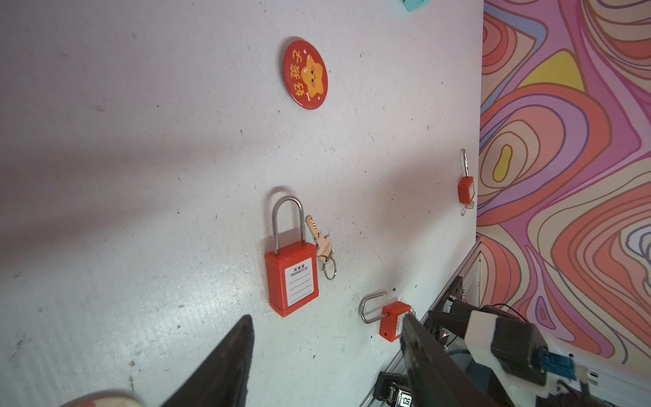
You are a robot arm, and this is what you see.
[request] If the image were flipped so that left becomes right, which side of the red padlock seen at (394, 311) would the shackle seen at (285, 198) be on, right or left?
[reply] right
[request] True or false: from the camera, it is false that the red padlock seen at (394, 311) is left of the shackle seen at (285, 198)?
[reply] true
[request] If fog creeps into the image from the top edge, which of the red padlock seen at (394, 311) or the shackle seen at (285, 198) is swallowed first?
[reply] the shackle
